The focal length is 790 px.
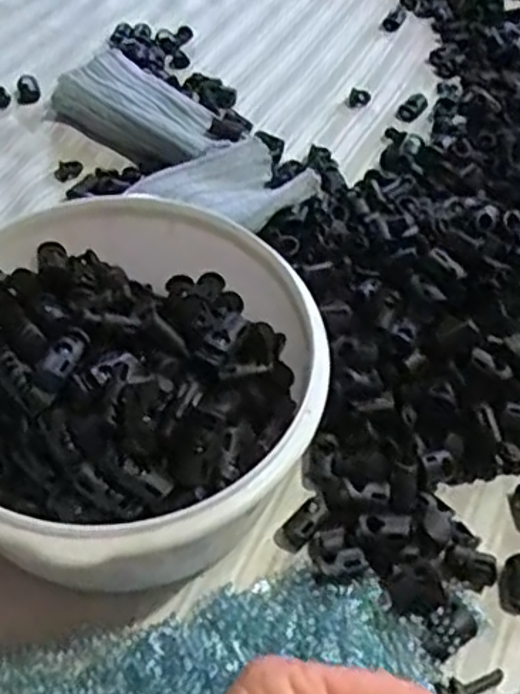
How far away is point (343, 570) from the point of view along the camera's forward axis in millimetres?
318

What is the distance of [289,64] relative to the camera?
56.4 centimetres

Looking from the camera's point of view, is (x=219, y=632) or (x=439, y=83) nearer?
(x=219, y=632)

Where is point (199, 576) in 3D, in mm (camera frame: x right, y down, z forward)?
(-25, 91, 326)

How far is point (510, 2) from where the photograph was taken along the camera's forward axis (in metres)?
0.618

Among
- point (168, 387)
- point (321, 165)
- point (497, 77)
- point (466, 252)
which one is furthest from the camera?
point (497, 77)

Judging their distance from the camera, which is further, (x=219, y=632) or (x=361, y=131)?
(x=361, y=131)

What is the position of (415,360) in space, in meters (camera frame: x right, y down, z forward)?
(0.069, 0.005, 0.361)

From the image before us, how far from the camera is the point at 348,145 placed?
503 millimetres

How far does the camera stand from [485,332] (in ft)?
1.205

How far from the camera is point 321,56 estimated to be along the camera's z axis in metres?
0.572

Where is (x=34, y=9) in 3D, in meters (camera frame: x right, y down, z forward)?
(-0.179, -0.269, 0.601)

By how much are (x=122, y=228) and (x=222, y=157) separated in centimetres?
11.1

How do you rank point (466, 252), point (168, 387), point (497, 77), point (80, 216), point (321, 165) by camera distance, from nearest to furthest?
point (168, 387) → point (80, 216) → point (466, 252) → point (321, 165) → point (497, 77)

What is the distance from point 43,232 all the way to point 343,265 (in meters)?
0.146

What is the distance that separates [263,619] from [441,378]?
5.08 inches

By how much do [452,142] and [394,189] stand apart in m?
0.064

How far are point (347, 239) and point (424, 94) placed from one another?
187 mm

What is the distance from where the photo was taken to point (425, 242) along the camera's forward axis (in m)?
0.393

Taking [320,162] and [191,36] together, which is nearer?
[320,162]

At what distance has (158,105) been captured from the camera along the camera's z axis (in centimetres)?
47.9

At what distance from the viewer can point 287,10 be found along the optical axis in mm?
606

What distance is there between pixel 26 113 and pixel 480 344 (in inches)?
13.38
